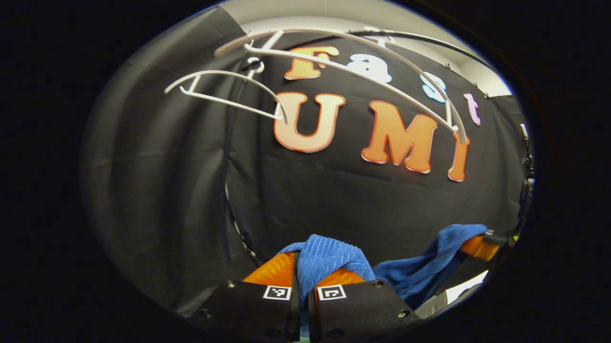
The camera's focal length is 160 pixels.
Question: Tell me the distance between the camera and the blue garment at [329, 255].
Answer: The z-distance from the camera to the blue garment at [329, 255] is 9.9cm.

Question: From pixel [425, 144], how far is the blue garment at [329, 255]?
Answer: A straight line from pixel [425, 144] to the blue garment at [329, 255] would be 67.0cm long.

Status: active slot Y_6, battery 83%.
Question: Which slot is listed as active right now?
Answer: The active slot is Y_6.

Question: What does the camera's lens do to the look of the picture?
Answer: Fisheye distortion with dark edges

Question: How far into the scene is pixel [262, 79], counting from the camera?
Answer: From where the picture was taken, pixel [262, 79] is about 66.9cm away.

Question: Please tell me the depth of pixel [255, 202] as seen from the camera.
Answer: From the viewpoint of this photo, pixel [255, 202] is 75.2cm away.

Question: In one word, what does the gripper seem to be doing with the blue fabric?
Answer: Holding

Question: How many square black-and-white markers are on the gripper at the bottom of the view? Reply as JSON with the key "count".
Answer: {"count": 2}

